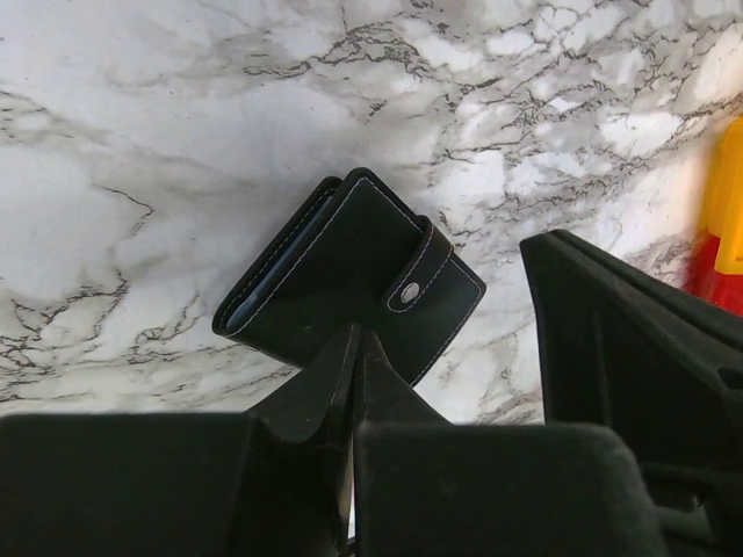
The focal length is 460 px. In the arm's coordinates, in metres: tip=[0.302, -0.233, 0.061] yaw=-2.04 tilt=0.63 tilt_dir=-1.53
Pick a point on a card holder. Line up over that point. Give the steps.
Card holder: at (354, 258)
Spot straight below the gripper: (319, 302)
Gap right in the image ~ 0.015 m
Gap up in the image ~ 0.014 m
Image right, in the arm's axes = (cos(yaw), sin(yaw)) = (cos(-2.04), sin(-2.04)) = (-0.452, -0.892)
Image up, in the arm's axes = (-sin(yaw), cos(yaw)) = (0.892, -0.452)
Move = gap right * image right + gap up * image up = 0.015 * (-0.452, -0.892) + 0.014 * (0.892, -0.452) = (0.006, -0.020) m
New position = tip + move = (0.302, -0.233) + (0.006, -0.020) = (0.308, -0.253) m
Distance to move = sqrt(0.006**2 + (-0.020)**2) = 0.021 m
Lined up to begin with (within 0.02 m)? 0.021 >= 0.02, so no
